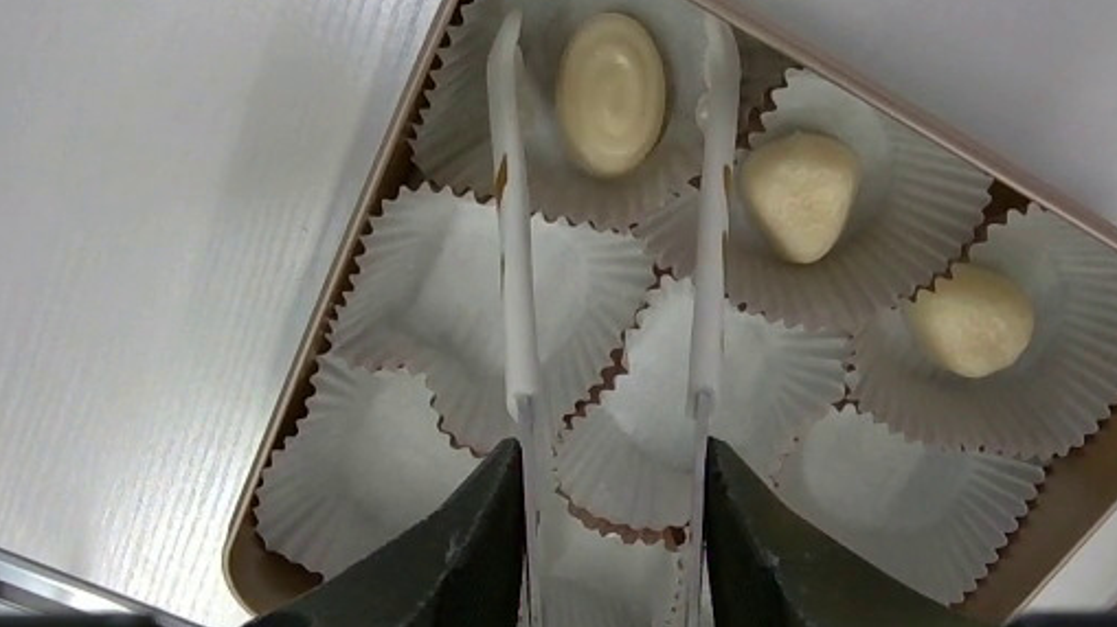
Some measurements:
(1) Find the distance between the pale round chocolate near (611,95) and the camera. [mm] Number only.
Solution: 200
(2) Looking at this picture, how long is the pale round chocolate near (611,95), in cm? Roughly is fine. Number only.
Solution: 4
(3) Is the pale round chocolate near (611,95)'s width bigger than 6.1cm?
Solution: no
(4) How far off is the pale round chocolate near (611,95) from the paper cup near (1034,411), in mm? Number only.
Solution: 138
